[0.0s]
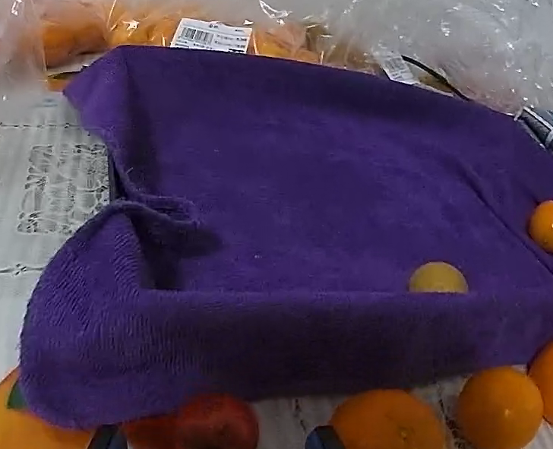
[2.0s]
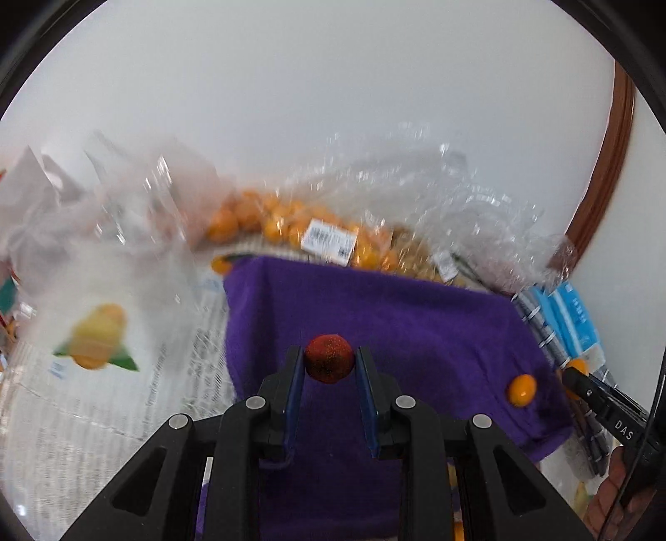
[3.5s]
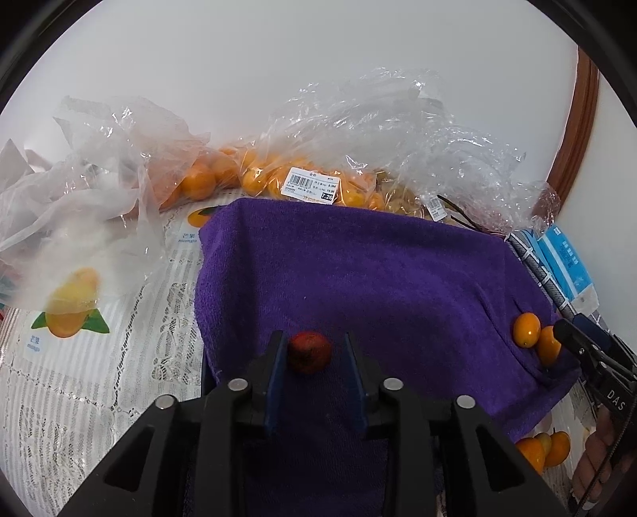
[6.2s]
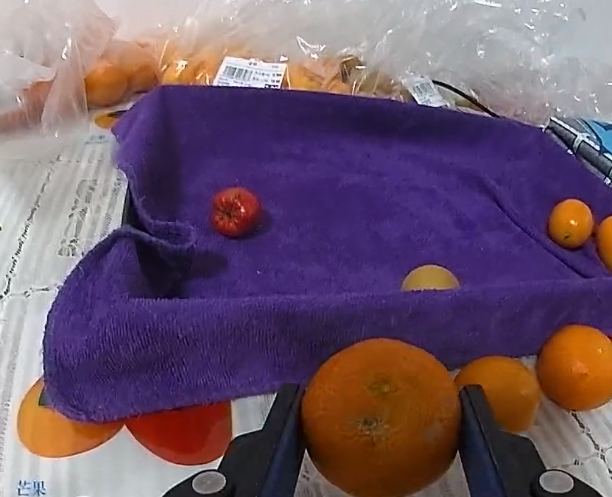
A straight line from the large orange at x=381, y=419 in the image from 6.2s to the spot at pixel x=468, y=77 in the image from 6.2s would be 15.8 in long.
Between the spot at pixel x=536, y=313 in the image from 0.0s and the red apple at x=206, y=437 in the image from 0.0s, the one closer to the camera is the red apple at x=206, y=437 in the image from 0.0s.
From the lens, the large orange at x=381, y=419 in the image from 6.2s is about 3.7 in away.
